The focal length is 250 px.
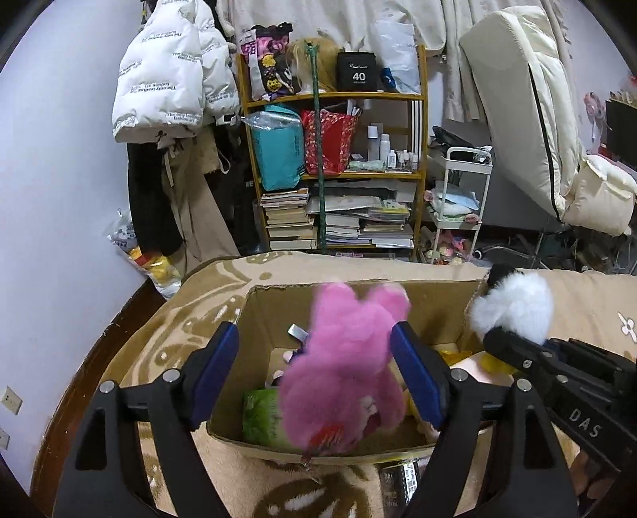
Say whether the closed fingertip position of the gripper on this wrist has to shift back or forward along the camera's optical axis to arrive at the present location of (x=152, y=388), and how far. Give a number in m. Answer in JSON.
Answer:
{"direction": "back", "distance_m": 0.069}

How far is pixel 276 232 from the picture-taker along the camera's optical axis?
1.07m

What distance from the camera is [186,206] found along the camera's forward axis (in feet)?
2.90

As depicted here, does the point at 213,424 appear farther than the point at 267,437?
No

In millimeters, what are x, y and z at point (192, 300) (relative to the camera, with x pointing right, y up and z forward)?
(-226, -75, 411)

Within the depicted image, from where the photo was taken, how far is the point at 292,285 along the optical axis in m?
0.23

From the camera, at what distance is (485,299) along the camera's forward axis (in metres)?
0.12

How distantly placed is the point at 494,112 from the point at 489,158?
10.77 inches

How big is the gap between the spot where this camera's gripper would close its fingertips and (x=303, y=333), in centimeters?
13.2

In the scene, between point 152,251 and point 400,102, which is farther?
point 400,102

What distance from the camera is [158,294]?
1.08m

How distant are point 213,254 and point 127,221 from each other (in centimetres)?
42.4

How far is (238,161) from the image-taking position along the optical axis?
1.00 metres

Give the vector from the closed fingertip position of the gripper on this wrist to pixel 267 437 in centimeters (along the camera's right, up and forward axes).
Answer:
(-3.5, -9.6, 1.4)

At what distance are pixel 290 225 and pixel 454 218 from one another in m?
0.67

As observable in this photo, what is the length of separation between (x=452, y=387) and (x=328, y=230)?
1.00 m

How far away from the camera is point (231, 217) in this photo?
103.8cm

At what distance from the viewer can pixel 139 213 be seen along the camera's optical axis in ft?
2.42

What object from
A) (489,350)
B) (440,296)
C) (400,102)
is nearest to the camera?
(489,350)

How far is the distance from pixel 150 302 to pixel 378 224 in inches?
46.19

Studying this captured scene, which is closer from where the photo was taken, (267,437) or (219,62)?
(267,437)

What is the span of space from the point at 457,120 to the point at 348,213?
69.8cm

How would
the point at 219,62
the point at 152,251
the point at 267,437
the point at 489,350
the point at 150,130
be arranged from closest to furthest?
the point at 489,350
the point at 267,437
the point at 150,130
the point at 219,62
the point at 152,251

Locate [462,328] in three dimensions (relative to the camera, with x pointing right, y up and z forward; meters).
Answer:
(0.179, -0.083, 0.252)

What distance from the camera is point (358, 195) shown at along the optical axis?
1.03 meters

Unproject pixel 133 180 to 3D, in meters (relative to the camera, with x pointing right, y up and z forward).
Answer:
(-0.668, 0.293, 0.690)

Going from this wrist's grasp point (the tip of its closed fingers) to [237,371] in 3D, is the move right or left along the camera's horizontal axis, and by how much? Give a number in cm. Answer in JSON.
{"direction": "left", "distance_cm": 6.3}
